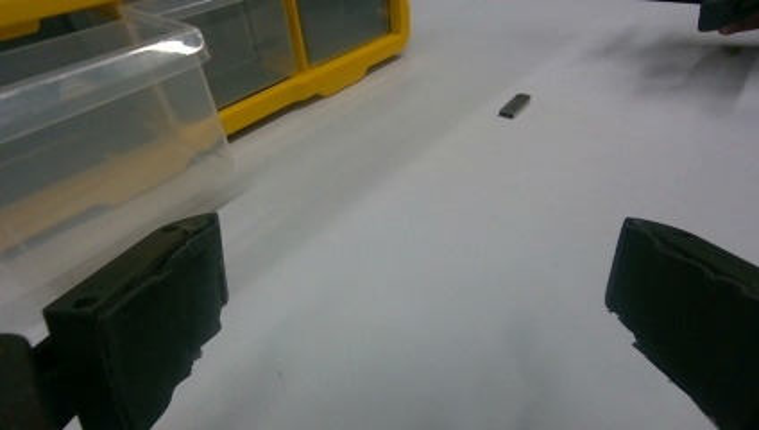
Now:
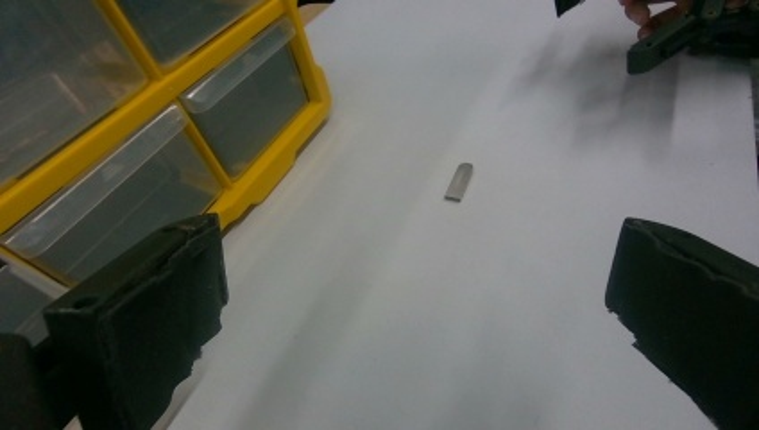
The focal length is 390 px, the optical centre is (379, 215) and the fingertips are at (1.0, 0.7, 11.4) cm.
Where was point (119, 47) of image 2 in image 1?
out of view
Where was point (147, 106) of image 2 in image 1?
out of view
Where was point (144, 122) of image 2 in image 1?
out of view
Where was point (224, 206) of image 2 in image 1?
[296, 81]
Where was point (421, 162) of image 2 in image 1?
[482, 90]
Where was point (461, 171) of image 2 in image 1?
[518, 98]
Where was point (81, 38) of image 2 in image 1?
out of view
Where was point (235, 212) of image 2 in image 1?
[303, 91]
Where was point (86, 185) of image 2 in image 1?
out of view
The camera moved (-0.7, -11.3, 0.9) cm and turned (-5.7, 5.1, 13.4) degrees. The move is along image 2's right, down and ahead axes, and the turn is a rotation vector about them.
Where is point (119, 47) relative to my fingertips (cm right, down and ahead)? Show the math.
In image 1: out of view, so can't triangulate
Depth by eye ≈ 21.7 cm
Right of the camera ≈ -14.7 cm
Down from the camera ≈ -9.5 cm
Offset = (right, down, depth) - fingertips = (-14.7, -9.5, 21.7) - (1.0, 0.7, 11.4) = (-15.7, -10.2, 10.3) cm
Would the fingertips close on that exact spot? no
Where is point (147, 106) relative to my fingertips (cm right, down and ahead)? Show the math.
In image 1: out of view, so can't triangulate
Depth by eye ≈ 23.1 cm
Right of the camera ≈ -13.9 cm
Down from the camera ≈ -6.5 cm
Offset = (right, down, depth) - fingertips = (-13.9, -6.5, 23.1) - (1.0, 0.7, 11.4) = (-14.9, -7.2, 11.7) cm
Would the fingertips close on that exact spot? no
